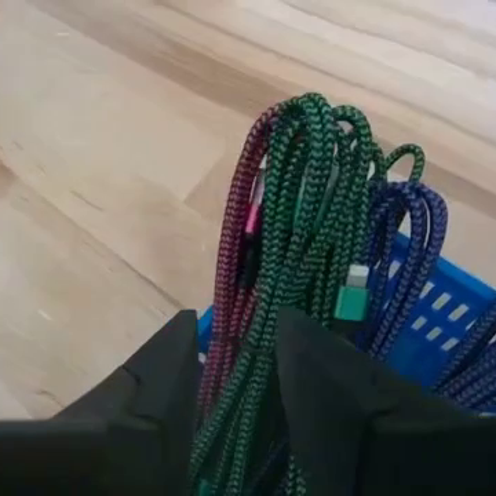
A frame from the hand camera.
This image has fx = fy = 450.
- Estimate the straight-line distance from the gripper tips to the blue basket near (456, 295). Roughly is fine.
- around 3 inches
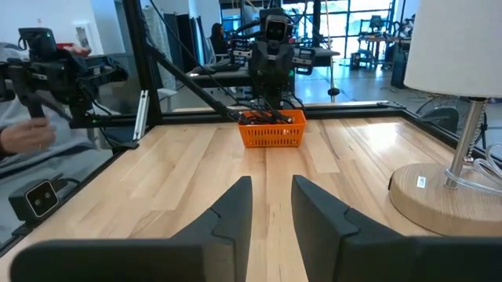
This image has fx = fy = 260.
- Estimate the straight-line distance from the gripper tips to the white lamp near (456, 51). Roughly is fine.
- around 10 inches
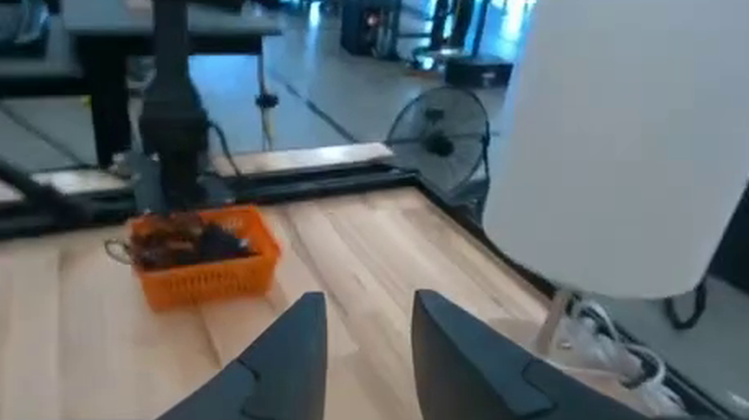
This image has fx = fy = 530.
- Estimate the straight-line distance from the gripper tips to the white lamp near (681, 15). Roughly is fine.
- around 11 inches
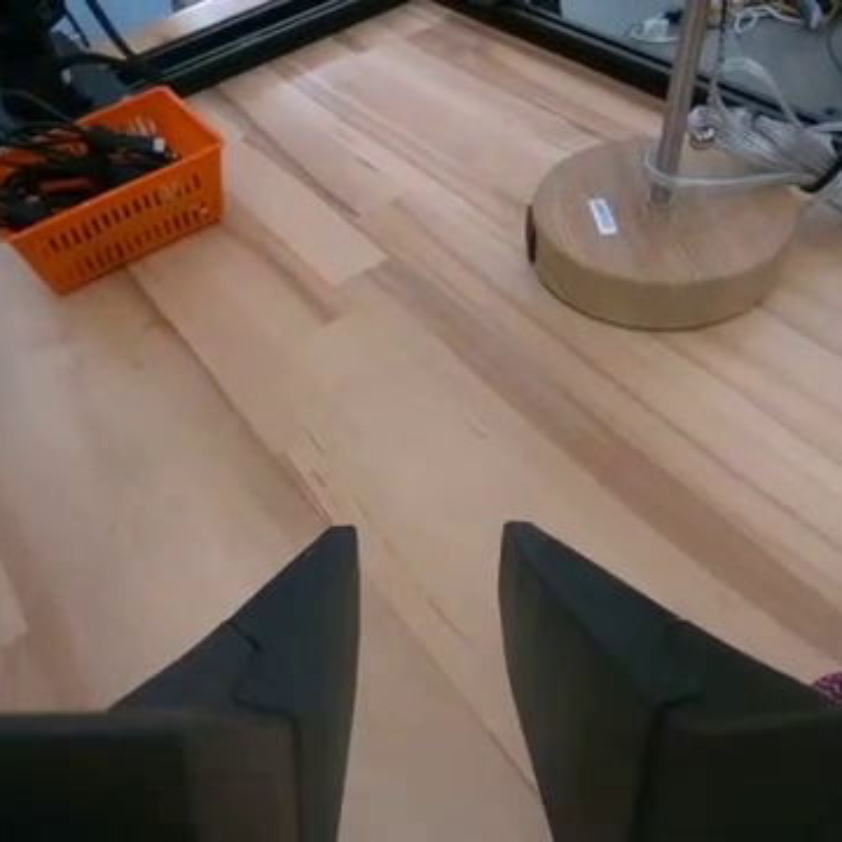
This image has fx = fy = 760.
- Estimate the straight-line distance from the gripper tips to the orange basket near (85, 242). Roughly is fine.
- around 17 inches
